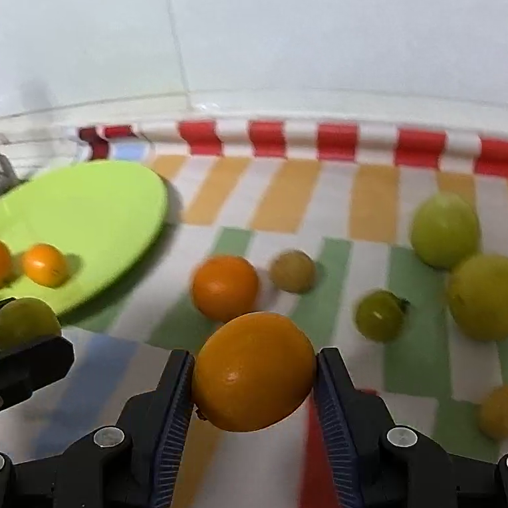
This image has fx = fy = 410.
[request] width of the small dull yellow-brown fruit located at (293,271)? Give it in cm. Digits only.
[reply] 2.9
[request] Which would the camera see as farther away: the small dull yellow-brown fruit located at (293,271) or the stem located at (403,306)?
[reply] small dull yellow-brown fruit
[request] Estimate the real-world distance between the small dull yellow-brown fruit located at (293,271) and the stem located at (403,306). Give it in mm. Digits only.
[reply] 70
